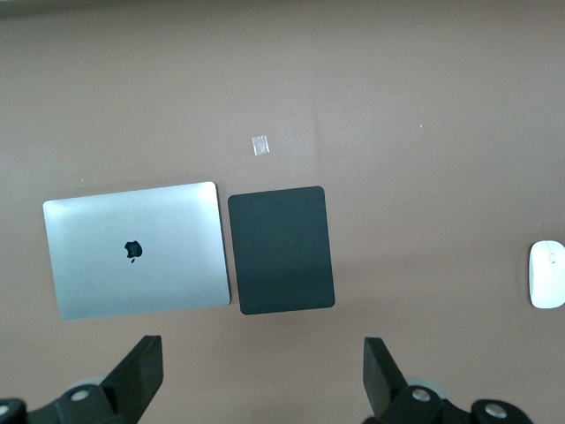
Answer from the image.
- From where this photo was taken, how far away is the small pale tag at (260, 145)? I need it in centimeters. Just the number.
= 56.7
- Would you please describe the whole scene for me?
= A closed silver laptop with a dark apple logo lies beside a dark rectangular pad on a plain beige-brown surface. A white mouse sits at the right edge, and a small pale tag lies above the pad. The black gripper fingers are visible along the bottom of the view.
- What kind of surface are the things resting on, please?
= A plain, smooth beige-brown surface
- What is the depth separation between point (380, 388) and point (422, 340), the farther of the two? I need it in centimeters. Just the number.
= 45.9
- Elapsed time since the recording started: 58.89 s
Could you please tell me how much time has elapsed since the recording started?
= The elapsed time since the recording started is 58.89 s.
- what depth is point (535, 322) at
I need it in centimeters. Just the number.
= 56.8
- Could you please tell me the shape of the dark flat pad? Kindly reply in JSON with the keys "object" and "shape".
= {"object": "dark flat pad", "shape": "rectangle with rounded corners"}
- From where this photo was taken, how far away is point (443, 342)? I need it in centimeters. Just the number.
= 57.8
